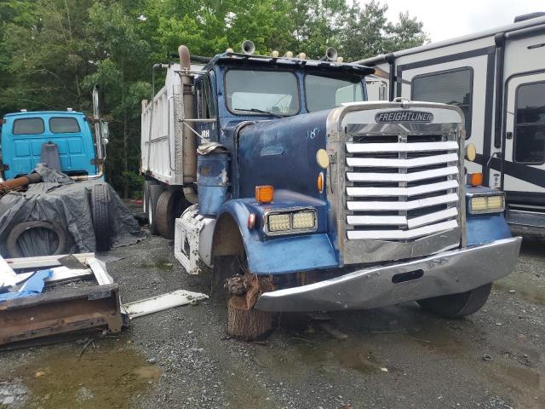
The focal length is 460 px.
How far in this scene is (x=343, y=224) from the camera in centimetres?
325

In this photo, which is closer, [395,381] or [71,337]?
[395,381]

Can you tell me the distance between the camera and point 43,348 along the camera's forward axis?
3.80 m

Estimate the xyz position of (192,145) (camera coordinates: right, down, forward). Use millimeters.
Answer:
(-998, -734, 5750)

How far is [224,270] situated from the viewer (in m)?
4.68

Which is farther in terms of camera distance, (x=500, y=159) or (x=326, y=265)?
(x=500, y=159)

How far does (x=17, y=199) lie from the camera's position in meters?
6.39

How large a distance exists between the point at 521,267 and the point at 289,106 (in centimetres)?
395

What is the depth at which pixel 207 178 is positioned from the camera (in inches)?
198

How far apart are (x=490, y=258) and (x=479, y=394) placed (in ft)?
3.16

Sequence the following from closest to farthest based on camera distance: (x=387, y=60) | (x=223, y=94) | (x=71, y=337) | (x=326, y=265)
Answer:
(x=326, y=265)
(x=71, y=337)
(x=223, y=94)
(x=387, y=60)

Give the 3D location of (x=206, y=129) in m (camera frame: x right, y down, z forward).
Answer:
(-0.76, -0.87, 5.34)

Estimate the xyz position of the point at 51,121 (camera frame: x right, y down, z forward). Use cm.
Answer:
(-445, -167, 934)

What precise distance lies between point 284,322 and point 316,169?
4.96 ft

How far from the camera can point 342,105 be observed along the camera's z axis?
3.25 metres

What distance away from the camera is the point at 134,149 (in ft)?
52.2

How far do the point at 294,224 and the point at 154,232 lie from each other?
5.53m

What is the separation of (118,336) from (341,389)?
2012mm

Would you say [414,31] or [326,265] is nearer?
[326,265]

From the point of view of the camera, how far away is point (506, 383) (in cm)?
322

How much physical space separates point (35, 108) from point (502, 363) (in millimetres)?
16305

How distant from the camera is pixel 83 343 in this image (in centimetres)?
387

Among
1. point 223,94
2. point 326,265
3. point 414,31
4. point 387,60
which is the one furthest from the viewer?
point 414,31
